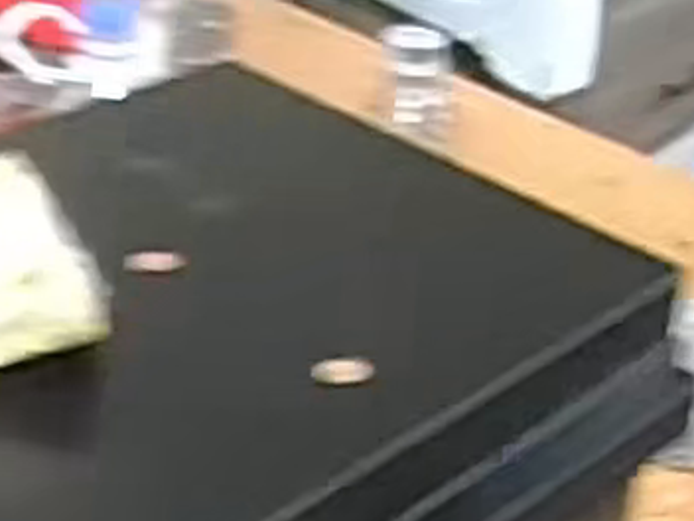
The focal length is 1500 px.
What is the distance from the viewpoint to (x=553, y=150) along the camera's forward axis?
104.9 cm

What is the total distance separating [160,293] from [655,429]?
0.199 m

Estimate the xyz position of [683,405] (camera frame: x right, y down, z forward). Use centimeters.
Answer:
(12.0, 5.2, 53.0)

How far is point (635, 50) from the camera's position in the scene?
1.907 m

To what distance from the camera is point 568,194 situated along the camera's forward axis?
1029mm

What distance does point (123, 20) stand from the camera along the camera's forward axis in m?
0.809

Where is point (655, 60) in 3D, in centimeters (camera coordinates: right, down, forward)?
(40.0, -25.9, 195.1)

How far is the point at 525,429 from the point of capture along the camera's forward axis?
461 millimetres

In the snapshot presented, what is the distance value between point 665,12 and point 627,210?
97.2cm

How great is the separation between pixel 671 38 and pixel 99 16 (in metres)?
1.304

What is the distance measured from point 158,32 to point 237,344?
0.518 meters

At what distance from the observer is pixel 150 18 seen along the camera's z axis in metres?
1.086

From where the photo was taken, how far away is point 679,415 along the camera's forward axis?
0.529 meters

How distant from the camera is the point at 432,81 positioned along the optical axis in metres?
0.808

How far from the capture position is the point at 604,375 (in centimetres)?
49.3

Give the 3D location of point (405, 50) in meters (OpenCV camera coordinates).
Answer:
(0.031, -0.109, 0.794)
